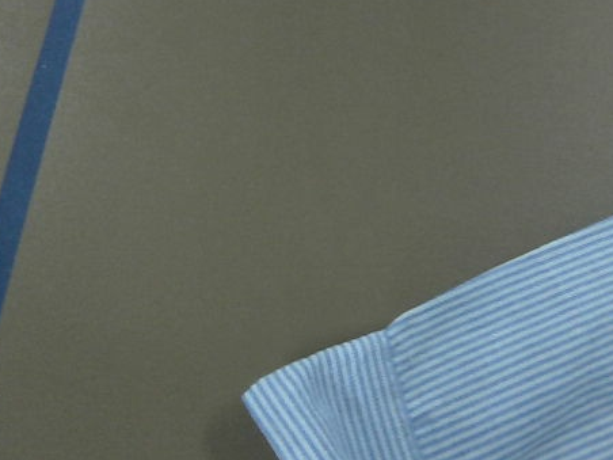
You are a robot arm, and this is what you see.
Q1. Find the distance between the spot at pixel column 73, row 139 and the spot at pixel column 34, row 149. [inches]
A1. Approximately 0.5 inches

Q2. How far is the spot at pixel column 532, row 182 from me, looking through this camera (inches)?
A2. Approximately 7.7 inches

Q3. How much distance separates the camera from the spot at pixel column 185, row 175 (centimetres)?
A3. Approximately 19.8 centimetres

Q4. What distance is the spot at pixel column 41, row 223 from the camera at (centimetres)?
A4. Approximately 19.4 centimetres

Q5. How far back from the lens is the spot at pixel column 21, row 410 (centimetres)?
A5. Approximately 17.8 centimetres

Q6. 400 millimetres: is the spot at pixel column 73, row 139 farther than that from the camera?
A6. No

